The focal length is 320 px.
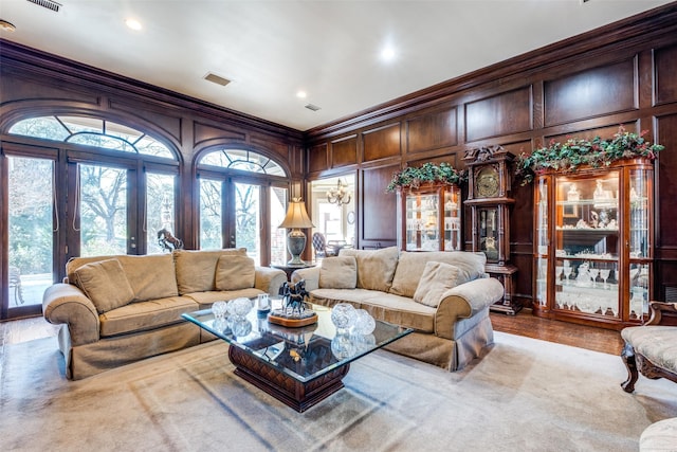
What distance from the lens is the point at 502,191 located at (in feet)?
13.7

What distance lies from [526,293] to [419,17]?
11.7ft

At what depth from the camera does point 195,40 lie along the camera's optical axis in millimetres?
3596

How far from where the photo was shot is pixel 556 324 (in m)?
3.65

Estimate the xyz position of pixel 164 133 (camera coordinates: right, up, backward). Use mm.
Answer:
(-2740, 1449, -5035)

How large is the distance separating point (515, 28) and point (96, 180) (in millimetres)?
5644

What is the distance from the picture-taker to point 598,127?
3.72 meters

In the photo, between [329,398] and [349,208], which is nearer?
[329,398]

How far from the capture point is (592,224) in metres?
3.67

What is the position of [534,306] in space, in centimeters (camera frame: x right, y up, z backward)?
(247, -101, -402)

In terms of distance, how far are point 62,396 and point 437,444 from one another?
7.88 feet

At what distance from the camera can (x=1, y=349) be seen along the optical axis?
9.73 feet

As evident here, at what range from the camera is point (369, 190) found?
601 centimetres

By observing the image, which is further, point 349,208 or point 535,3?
point 349,208

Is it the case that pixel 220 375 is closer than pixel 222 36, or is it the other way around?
pixel 220 375

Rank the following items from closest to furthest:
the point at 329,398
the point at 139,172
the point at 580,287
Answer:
the point at 329,398
the point at 580,287
the point at 139,172

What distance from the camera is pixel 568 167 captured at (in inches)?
145

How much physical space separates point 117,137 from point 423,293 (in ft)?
15.7

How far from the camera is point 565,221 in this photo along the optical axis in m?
3.83

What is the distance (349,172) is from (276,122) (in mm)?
1763

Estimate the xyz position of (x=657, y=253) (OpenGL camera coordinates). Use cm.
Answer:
(333, -29, -334)

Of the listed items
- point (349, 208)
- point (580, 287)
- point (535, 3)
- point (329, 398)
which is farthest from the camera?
point (349, 208)

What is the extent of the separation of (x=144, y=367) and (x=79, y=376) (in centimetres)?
41
